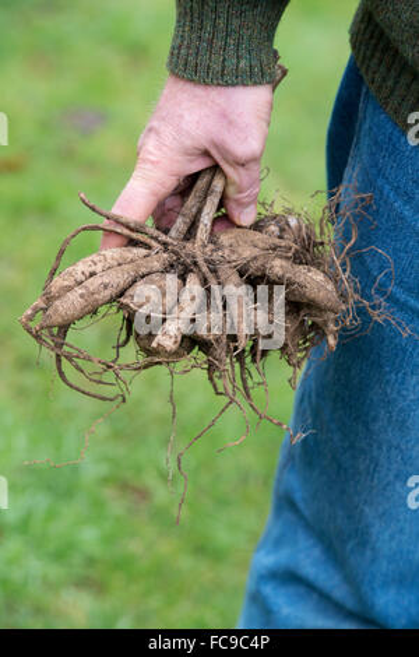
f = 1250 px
how far is it the clump of dahlia tubers @ (200, 301) to pixel (395, 236)
Report lengths in cm. Reply in plain English.
Looks like 15.7 cm.
How far back from the lens is the clump of dahlia tubers @ (200, 301)? Report lengths in cm. Reply in plain English.
Roughly 95.5 cm.
How far off is pixel (407, 548) from whoever took this picture? Report lengths in cm. Reply in plain English.
About 103.8 cm.
